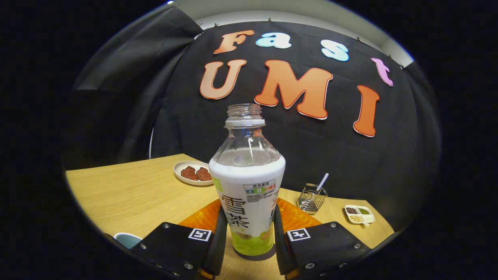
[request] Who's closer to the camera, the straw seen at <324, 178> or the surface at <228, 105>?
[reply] The straw seen at <324, 178>.
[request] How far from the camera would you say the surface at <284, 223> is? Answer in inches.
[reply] 3.3 inches.
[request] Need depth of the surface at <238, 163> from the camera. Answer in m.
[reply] 0.082 metres.
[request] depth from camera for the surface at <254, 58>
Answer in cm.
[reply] 58.8 centimetres.
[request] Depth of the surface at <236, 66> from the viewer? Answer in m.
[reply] 0.617 metres.
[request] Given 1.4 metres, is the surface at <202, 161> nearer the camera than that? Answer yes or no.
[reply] Yes.
